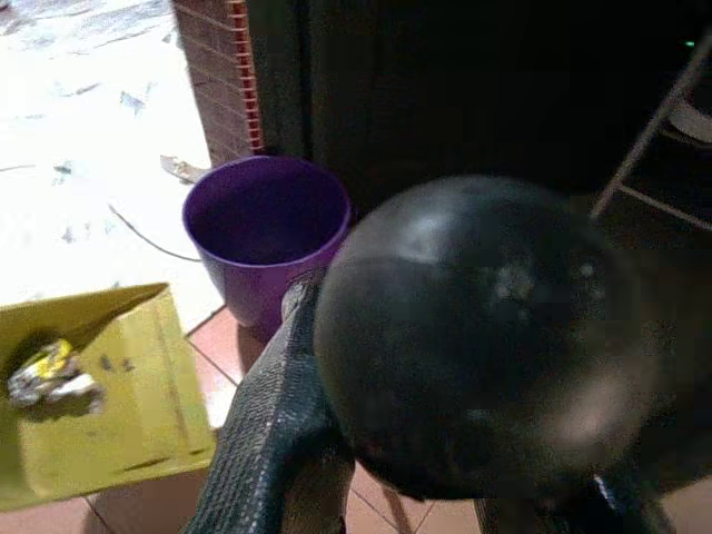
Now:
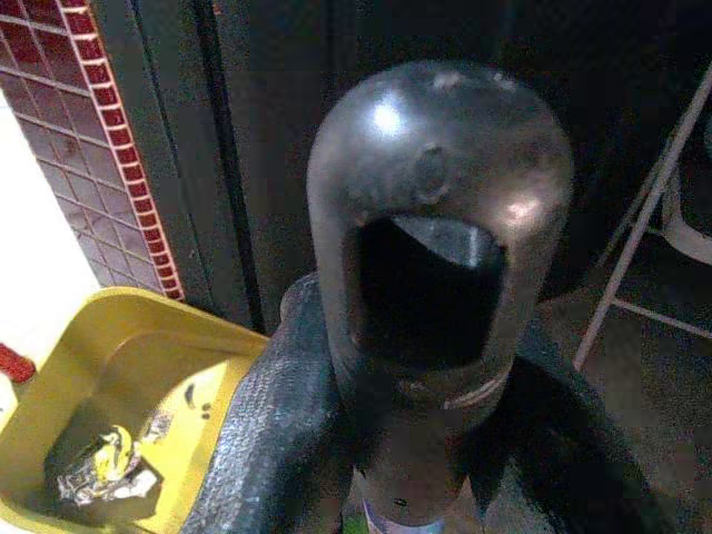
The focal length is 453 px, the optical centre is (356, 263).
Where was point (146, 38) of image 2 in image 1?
out of view
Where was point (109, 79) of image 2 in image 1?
out of view
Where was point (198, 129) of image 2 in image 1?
out of view
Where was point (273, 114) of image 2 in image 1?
out of view
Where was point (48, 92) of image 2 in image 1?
out of view
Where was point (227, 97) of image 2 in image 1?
out of view
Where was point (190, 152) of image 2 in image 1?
out of view
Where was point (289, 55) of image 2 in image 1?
out of view
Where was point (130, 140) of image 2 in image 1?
out of view
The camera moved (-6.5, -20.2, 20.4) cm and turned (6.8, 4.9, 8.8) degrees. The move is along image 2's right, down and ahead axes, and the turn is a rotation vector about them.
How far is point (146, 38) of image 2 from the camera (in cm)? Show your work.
Same point in image 1: out of view, so can't triangulate
Depth by eye ~ 40.5 cm
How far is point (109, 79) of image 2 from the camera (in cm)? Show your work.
Same point in image 1: out of view, so can't triangulate
Depth by eye ~ 40.3 cm
